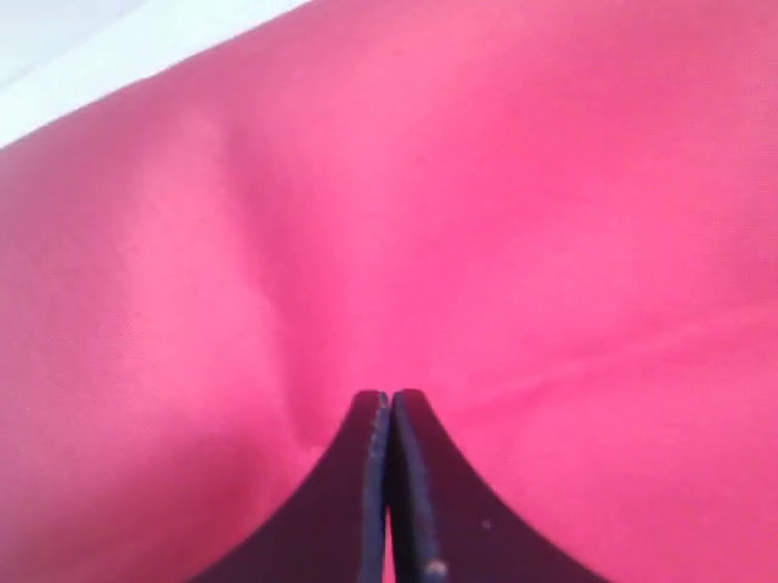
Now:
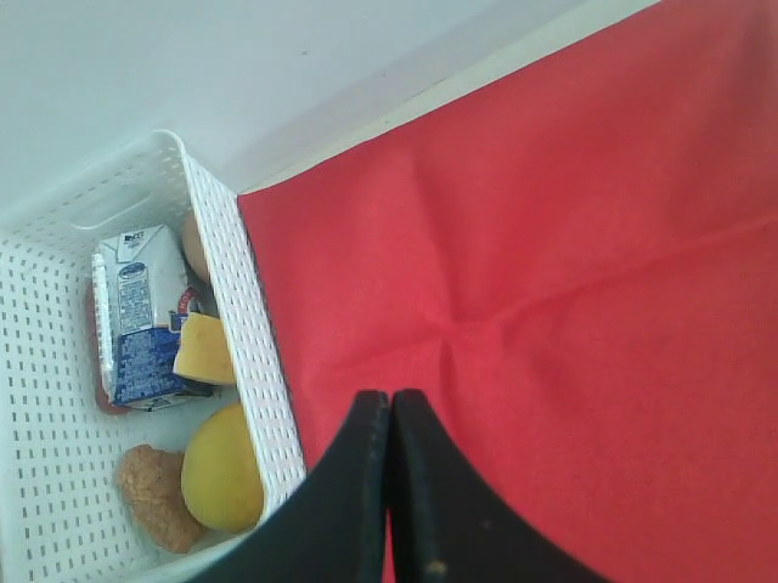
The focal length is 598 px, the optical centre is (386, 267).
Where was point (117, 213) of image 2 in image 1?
out of view
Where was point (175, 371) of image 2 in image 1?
out of view
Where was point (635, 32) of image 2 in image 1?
out of view
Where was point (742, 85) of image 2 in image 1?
out of view
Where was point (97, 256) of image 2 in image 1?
out of view
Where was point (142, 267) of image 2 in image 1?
out of view
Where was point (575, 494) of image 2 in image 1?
out of view
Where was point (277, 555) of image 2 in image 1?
on the gripper
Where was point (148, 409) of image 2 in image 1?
out of view
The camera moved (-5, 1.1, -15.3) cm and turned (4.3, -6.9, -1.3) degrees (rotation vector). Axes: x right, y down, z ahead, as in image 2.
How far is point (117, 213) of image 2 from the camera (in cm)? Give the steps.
Match in image 1: out of view, so can't triangulate
Depth ≈ 36.8 cm
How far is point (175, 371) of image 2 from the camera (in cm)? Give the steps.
Match in image 1: out of view, so can't triangulate
Depth ≈ 30.9 cm
